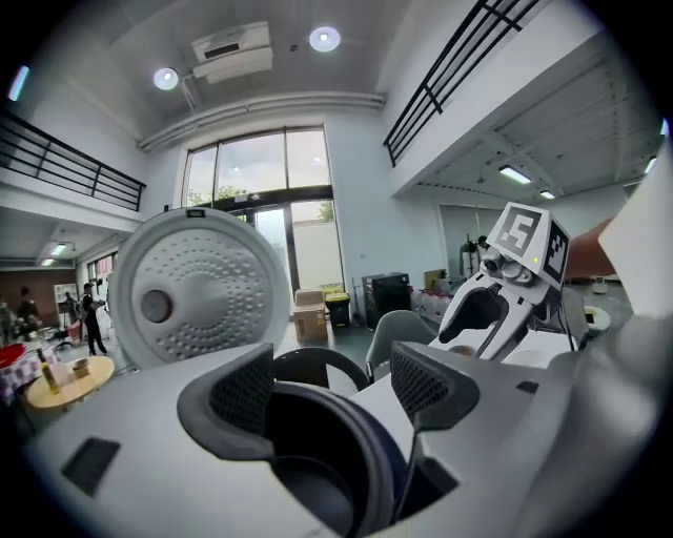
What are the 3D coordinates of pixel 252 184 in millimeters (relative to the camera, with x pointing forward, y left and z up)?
(3223, 1894, 1891)

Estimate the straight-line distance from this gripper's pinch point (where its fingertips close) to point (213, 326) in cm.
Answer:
21.3

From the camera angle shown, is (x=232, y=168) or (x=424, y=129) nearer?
(x=424, y=129)

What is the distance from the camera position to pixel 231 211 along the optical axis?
10.220ft

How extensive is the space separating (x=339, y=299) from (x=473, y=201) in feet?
15.97

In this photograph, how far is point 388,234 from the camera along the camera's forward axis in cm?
328.4

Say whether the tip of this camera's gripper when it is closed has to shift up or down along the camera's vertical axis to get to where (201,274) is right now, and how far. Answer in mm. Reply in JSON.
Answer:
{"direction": "up", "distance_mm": 41}

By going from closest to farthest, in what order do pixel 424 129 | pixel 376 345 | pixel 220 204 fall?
pixel 376 345, pixel 424 129, pixel 220 204

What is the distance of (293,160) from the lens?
10.990 ft

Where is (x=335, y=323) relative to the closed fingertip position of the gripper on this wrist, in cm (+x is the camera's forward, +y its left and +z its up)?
(270.1, -0.9, -98.7)

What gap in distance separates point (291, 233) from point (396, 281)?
2310 mm

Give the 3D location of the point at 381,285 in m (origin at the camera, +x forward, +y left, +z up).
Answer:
(2.275, -0.674, -0.281)

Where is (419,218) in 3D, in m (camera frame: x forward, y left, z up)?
(3.389, -1.952, 1.121)

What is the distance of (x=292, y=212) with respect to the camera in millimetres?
3373

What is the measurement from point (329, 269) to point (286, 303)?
3.19 meters

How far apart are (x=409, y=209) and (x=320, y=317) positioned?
3012 mm

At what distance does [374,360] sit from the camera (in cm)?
75.8

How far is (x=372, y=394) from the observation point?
37.4 centimetres

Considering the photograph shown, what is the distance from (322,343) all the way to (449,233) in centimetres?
396.3

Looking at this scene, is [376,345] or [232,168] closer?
[376,345]

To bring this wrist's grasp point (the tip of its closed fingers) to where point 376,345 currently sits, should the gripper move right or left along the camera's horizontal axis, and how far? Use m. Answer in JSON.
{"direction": "right", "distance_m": 0.227}

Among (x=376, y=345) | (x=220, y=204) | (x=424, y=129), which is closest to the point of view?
(x=376, y=345)

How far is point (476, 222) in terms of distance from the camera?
147.09 inches

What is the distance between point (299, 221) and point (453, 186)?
411.9 centimetres

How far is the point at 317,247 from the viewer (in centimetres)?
342.6

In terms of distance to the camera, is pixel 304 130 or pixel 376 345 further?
pixel 304 130

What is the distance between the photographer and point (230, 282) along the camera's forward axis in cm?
22.3
